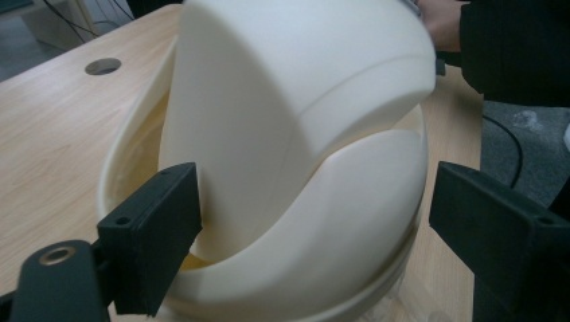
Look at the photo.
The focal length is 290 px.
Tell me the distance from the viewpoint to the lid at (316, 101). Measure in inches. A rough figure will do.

3 in

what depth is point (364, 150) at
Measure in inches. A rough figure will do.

3 in

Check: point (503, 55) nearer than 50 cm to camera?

yes

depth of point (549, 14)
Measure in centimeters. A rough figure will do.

27 cm

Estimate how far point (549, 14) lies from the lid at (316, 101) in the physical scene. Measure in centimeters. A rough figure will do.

32 cm

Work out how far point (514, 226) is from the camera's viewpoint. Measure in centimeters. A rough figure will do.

7 cm

